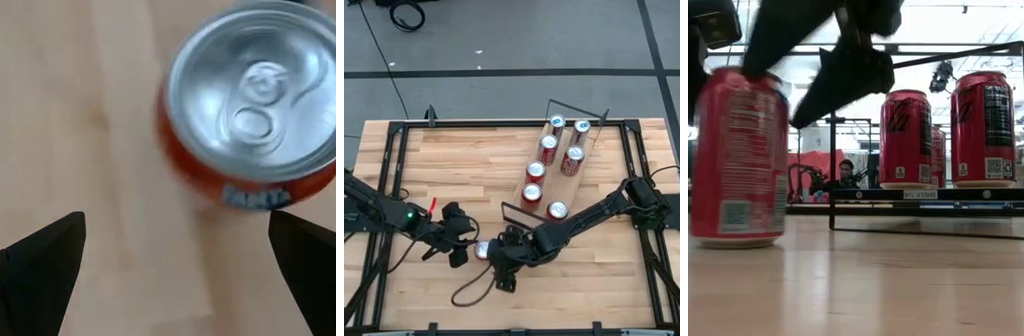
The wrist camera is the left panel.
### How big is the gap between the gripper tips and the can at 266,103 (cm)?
4.9 cm

